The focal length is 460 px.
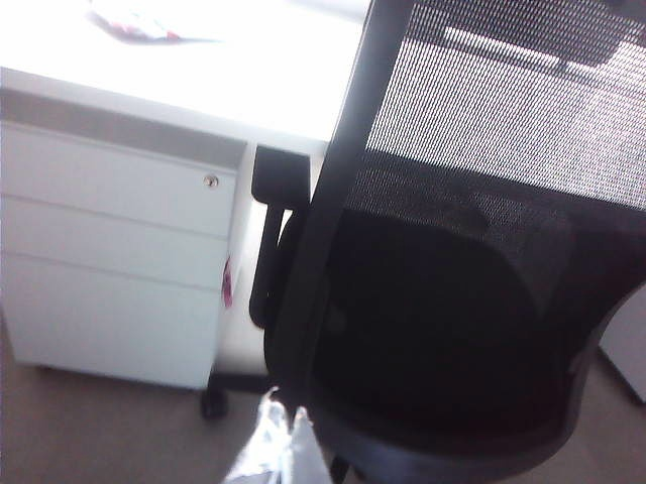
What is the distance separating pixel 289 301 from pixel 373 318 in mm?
115

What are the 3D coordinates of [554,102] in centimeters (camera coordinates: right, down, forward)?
(20.2, -12.8, 41.8)

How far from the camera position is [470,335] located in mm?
627

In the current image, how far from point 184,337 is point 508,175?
0.710 meters

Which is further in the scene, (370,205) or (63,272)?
(63,272)

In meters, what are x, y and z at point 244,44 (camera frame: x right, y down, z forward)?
(-0.130, -0.297, 0.687)

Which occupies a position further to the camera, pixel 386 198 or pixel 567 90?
pixel 386 198

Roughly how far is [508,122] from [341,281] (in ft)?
0.894

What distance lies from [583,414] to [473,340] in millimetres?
952

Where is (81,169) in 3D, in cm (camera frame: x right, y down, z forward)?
(-37.7, -11.1, 69.4)

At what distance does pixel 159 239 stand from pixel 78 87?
34.1 centimetres

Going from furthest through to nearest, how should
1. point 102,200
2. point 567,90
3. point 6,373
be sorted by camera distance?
point 6,373 > point 102,200 > point 567,90

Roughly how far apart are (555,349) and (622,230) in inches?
7.58

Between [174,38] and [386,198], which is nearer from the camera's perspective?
[386,198]

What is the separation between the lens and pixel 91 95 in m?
0.475

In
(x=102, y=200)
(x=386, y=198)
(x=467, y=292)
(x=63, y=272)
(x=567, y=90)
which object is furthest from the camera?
(x=63, y=272)

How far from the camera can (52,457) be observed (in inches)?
35.12

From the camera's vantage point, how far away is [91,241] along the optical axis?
78.0cm

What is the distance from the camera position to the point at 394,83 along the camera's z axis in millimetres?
413

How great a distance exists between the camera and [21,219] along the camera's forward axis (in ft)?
2.471

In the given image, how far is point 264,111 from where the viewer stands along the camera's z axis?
1.703 feet

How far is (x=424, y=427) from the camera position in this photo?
62.4 centimetres

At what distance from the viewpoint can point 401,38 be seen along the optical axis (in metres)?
0.376
